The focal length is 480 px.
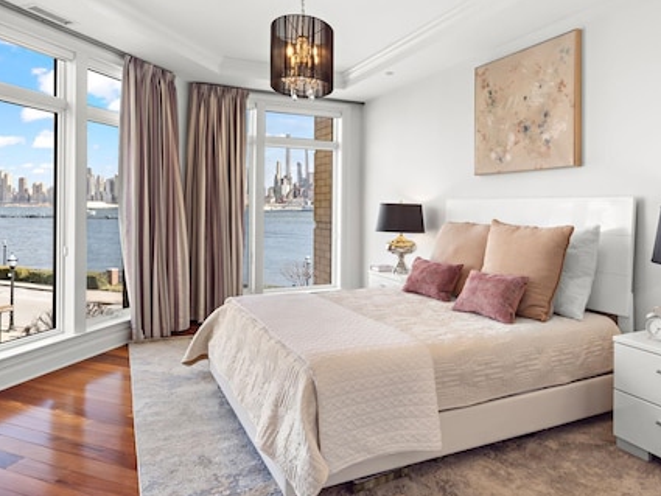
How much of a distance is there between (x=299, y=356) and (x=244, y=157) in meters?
3.35

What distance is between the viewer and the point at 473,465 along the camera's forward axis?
238 centimetres

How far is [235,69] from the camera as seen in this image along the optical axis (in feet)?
14.7

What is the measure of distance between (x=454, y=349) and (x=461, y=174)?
2322 millimetres

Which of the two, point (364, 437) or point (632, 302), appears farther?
point (632, 302)

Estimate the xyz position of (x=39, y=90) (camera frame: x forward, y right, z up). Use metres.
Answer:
(3.51, -2.22, 1.20)

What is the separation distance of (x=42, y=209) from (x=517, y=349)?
11.5 feet

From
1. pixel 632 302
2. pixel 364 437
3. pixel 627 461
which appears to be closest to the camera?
pixel 364 437

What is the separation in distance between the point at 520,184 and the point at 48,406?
359cm

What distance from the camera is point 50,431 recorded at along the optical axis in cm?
265

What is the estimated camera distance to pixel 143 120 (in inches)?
164

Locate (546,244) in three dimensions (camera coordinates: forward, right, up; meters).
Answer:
(2.96, 1.32, 0.03)

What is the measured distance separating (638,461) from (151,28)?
13.5 ft

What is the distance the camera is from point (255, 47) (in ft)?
13.6

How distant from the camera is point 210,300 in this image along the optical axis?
5001mm

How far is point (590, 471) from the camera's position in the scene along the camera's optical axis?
2336 mm

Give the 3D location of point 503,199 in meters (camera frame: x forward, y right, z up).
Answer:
(3.79, 1.36, 0.39)

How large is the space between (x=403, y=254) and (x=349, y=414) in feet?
10.1

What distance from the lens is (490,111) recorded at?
3.81m

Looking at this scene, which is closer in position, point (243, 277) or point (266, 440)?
point (266, 440)

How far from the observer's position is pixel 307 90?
8.64ft

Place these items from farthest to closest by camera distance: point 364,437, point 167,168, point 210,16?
1. point 167,168
2. point 210,16
3. point 364,437

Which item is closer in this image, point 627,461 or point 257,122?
point 627,461
